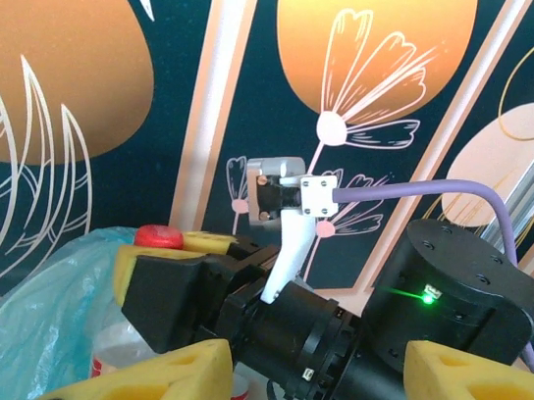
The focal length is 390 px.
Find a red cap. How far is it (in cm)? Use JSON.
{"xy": [149, 235], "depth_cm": 25.6}
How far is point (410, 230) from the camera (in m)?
0.19
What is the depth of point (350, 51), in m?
0.46
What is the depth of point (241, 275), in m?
0.21
